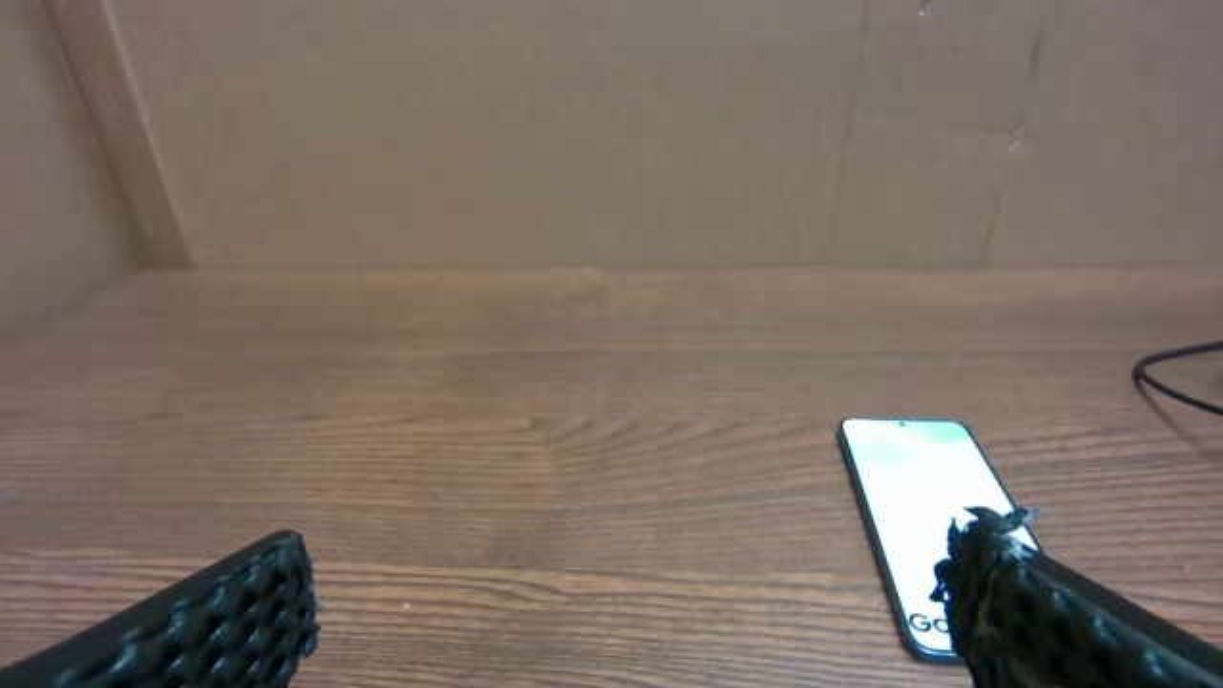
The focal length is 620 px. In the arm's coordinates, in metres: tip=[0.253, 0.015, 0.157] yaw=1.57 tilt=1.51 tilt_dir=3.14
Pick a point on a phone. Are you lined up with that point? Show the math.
Phone: at (914, 516)
Where the gripper would land, going straight down: below the picture
Offset right in the picture ≈ 0.152 m
Offset up in the picture ≈ 0.164 m
Picture right, in the arm's axes = (cos(yaw), sin(yaw)) = (cos(1.57), sin(1.57)) = (0.001, 1.000)
Picture up, in the arm's axes = (-sin(yaw), cos(yaw)) = (-1.000, 0.001)
Move = offset right × picture right + offset up × picture up = 0.152 × (0.001, 1.000) + 0.164 × (-1.000, 0.001) = (-0.164, 0.152) m
Target = tip + move = (0.253, 0.015) + (-0.164, 0.152) = (0.089, 0.167) m
Distance to move = √((-0.164)² + 0.152²) = 0.224 m
Lined up (within 0.02 m)? 0.224 ≥ 0.02, so no
